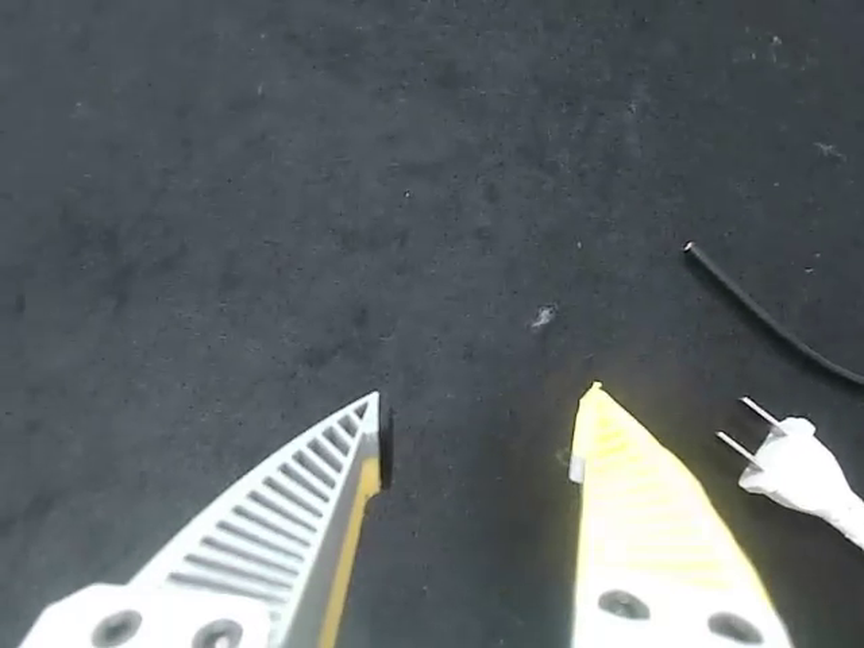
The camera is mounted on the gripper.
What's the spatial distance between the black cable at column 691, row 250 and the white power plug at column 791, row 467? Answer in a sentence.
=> Going straight from the black cable at column 691, row 250 to the white power plug at column 791, row 467 covers 2.7 inches.
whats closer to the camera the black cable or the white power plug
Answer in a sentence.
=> The nearer to the camera, of the black cable and the white power plug, is the white power plug.
